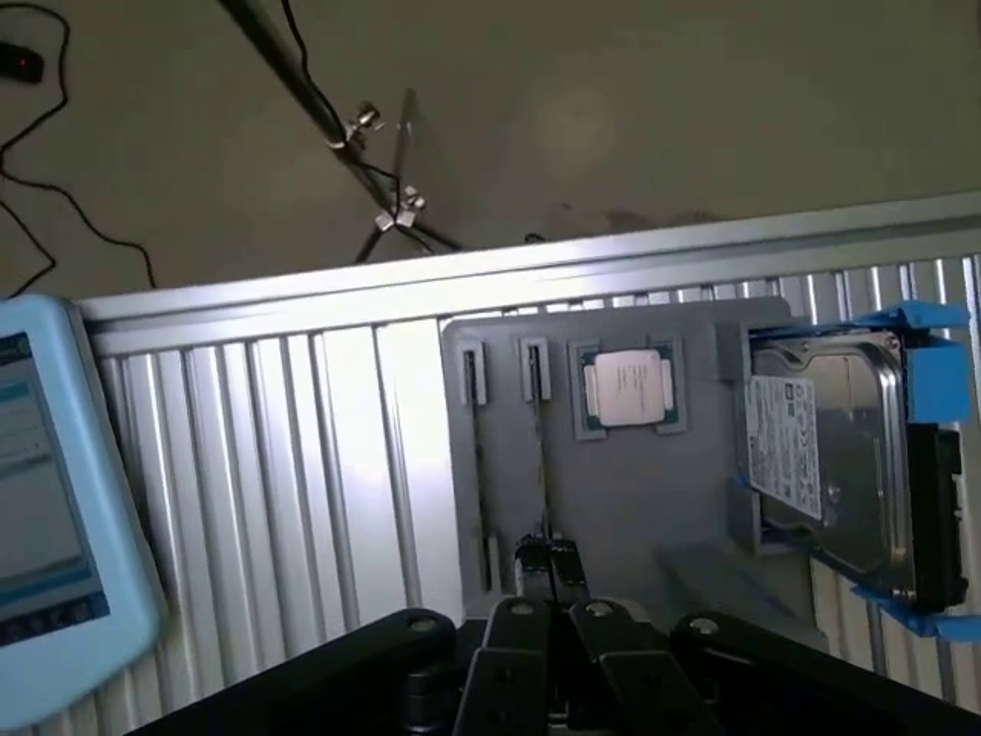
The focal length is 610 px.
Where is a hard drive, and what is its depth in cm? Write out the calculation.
Position in the image: (856, 482)
Edges: (848, 333), (859, 581)
Span in the image = sqrt((859 - 848)^2 + (581 - 333)^2) = 248 px
Real span: about 9.8 cm
Depth = focal length * real span / span in the image = 610 * 9.8 / 248 = 24.1 cm
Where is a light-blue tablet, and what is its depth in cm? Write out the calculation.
Position in the image: (80, 583)
Edges: (82, 322), (82, 695)
Span in the image = 695 - 322 = 373 px
Real span: about 20.4 cm
Depth = focal length * real span / span in the image = 610 * 20.4 / 373 = 33.4 cm
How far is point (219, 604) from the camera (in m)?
0.363
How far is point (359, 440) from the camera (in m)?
0.362
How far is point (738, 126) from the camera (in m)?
1.203
